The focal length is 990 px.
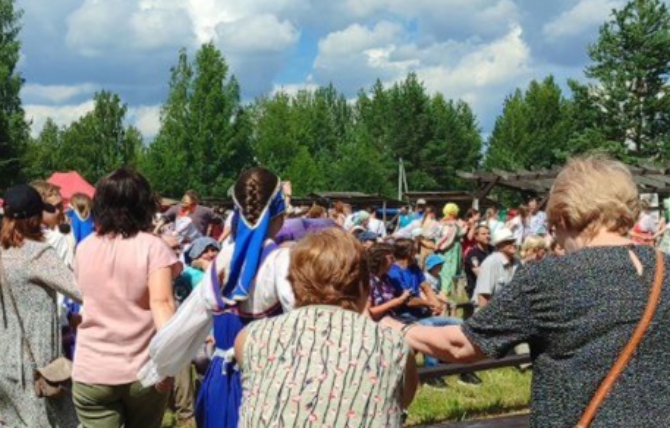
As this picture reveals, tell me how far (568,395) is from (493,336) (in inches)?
9.5

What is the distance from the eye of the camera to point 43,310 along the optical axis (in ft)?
16.8

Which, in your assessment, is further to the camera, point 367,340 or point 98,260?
point 98,260

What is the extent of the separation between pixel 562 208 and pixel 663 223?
1931cm

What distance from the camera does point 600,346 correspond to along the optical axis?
247 cm

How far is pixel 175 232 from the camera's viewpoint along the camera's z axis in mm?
12626

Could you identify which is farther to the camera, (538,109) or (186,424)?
(538,109)

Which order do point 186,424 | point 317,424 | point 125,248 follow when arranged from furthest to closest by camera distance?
point 186,424 → point 125,248 → point 317,424

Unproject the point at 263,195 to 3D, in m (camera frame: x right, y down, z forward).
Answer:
(-0.29, -0.07, 3.99)

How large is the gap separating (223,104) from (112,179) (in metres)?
62.6

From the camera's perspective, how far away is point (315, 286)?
8.78ft

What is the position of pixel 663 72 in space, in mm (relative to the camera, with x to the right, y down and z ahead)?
(14708, -6304, 44699)

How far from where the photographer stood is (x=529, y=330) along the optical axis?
8.45 ft

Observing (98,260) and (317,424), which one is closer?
(317,424)

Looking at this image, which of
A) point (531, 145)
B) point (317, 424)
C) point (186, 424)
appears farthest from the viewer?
point (531, 145)

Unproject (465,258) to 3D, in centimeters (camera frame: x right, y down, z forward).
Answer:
(235, 81, 1787)

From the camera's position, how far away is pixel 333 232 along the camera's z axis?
2.78 m

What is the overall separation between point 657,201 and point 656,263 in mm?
27504

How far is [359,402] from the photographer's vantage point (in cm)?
247

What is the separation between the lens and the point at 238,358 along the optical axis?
108 inches

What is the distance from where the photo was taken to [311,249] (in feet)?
8.87

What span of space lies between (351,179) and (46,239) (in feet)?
224

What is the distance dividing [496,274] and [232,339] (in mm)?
7396
